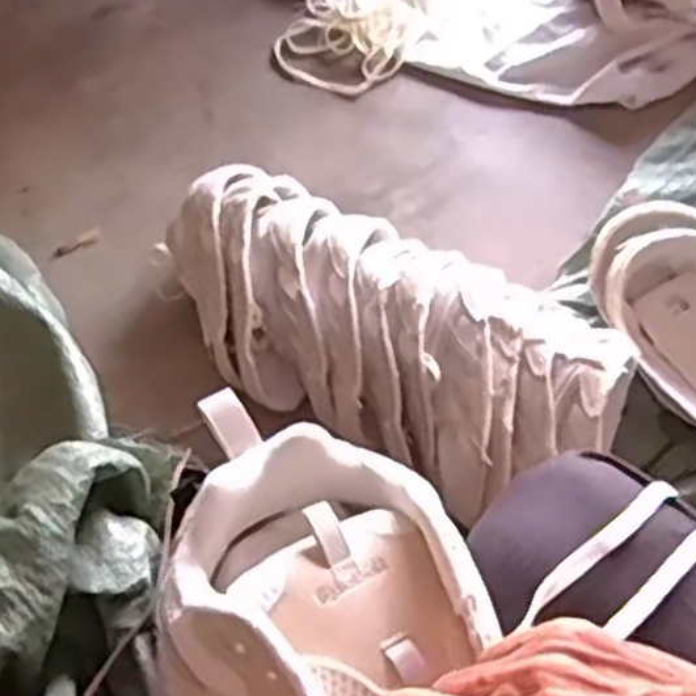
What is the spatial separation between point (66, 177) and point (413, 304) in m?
0.507

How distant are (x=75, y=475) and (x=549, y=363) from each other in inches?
15.21

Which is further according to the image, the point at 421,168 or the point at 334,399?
the point at 421,168

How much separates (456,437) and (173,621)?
495 millimetres

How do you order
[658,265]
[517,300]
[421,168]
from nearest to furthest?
[517,300], [658,265], [421,168]

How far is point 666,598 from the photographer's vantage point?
387 millimetres

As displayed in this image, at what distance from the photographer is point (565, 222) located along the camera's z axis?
1108 mm

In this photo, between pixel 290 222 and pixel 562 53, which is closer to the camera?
pixel 290 222

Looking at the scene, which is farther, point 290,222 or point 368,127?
point 368,127

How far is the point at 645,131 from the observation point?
1.155 m

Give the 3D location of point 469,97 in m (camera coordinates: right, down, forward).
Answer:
(0.148, -0.303, 1.174)

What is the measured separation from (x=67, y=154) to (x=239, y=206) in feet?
1.122

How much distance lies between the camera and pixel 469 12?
4.083ft

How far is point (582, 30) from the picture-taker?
1179 mm

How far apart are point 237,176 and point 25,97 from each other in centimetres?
41.0

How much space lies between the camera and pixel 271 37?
1255 millimetres

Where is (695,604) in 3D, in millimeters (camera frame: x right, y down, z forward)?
(140, 104, 390)

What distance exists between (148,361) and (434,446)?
32.3 centimetres

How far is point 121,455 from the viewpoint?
776mm

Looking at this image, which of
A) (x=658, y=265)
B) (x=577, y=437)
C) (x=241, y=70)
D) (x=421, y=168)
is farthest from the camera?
(x=241, y=70)

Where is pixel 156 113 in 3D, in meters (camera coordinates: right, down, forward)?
(-0.234, -0.288, 1.210)

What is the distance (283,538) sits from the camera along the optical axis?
42.0 centimetres

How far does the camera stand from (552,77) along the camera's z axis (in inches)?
47.13
